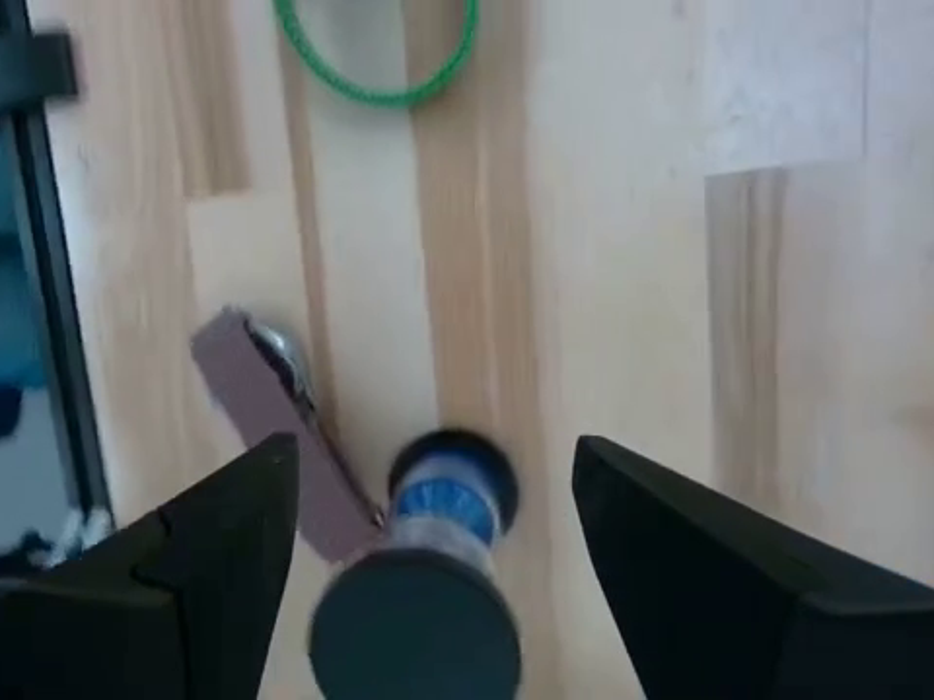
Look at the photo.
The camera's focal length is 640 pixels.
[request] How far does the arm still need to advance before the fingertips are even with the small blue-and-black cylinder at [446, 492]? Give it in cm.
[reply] Approximately 6.5 cm.
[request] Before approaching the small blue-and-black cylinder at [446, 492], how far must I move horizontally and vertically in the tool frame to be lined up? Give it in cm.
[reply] Go 1.0 cm right and 4.9 cm down.
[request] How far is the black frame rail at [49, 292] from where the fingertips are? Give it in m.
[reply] 0.209 m away.
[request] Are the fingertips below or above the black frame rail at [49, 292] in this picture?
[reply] In the picture, the fingertips are below the black frame rail at [49, 292].
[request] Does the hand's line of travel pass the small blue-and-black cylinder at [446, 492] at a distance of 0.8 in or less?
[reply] No.
